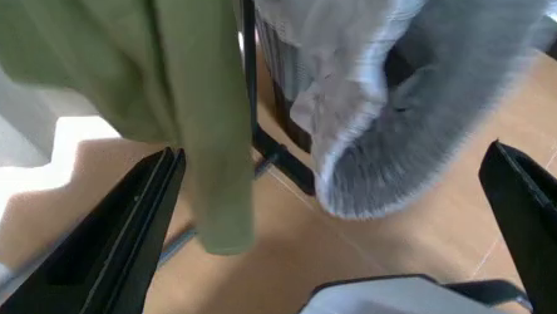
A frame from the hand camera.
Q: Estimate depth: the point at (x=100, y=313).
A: I'd say 10.0 centimeters.
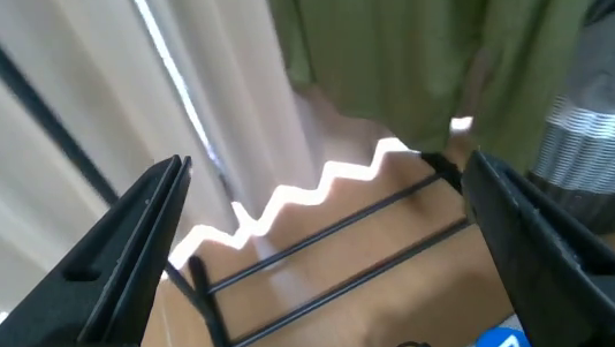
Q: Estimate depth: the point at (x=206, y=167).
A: I'd say 83.5 centimeters.
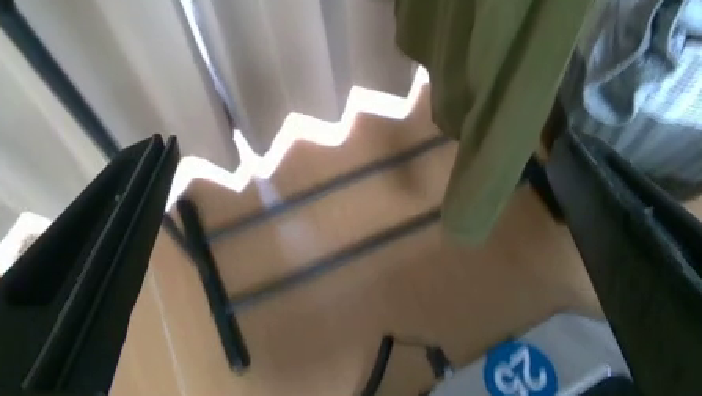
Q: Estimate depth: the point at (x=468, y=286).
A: I'd say 103.5 centimeters.
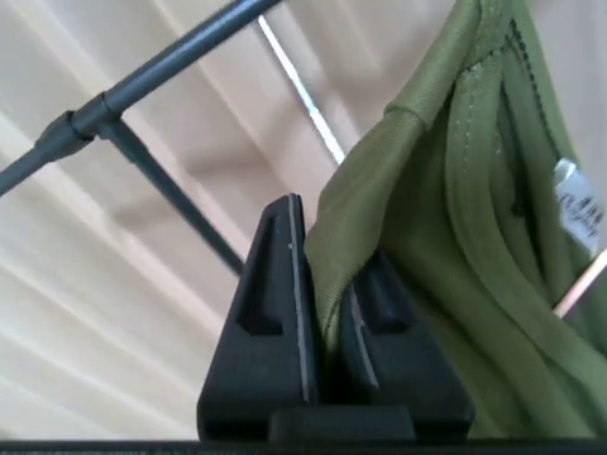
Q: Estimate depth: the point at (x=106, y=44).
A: I'd say 52.8 centimeters.
